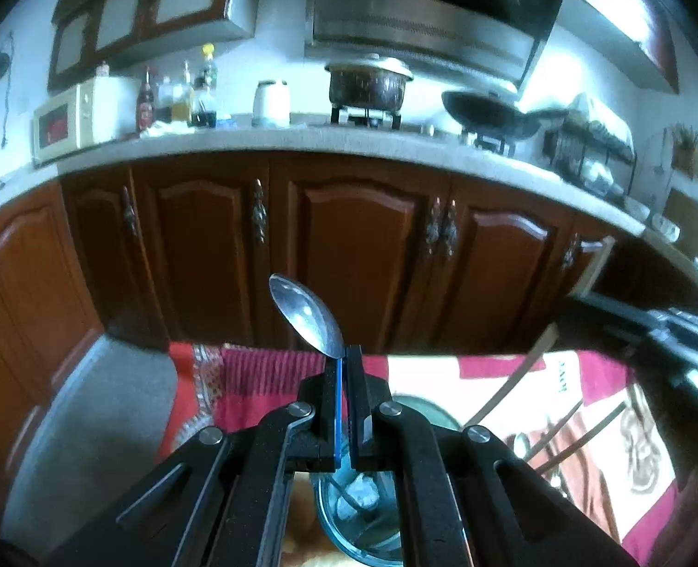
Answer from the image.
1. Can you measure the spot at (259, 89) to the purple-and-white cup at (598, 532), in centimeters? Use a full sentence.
I can't spot any purple-and-white cup.
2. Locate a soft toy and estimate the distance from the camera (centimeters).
I don't see a soft toy.
